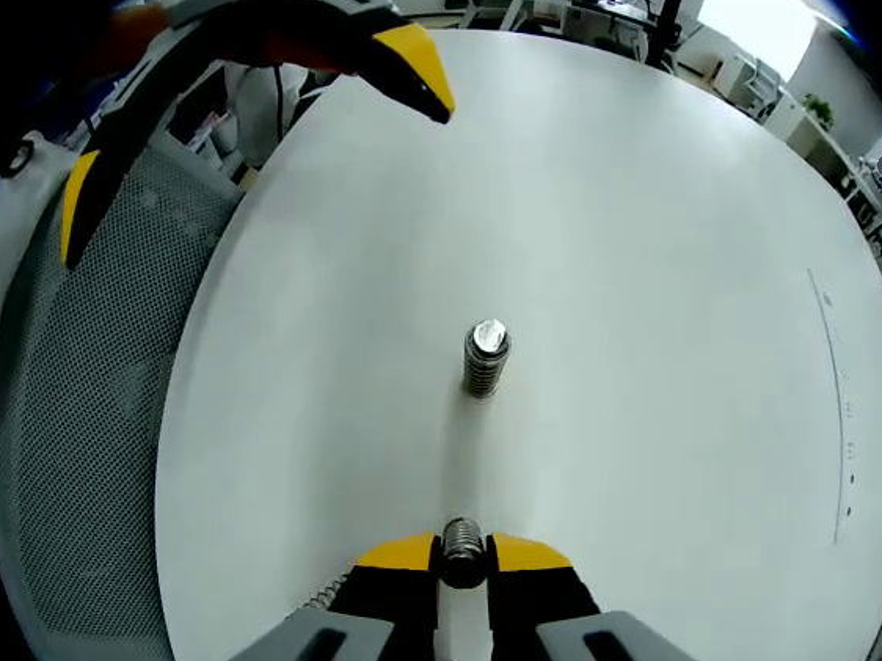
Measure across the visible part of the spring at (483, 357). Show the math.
True size ≈ 1.4 cm
Edge pixels: (464, 351), (504, 364)
Apparent size = √((504 − 464)² + (364 − 351)²) = 42 px
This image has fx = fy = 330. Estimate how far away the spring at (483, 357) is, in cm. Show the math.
Depth = focal length × true size ÷ apparent size = 330 × 1.4 ÷ 42 = 11.0 cm
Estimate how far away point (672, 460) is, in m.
0.15
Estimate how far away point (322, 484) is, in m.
0.15
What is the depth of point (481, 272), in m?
0.18
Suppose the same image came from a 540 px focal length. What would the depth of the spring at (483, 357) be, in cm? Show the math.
Depth = focal length × true size ÷ apparent size = 540 × 1.4 ÷ 42 = 18.0 cm
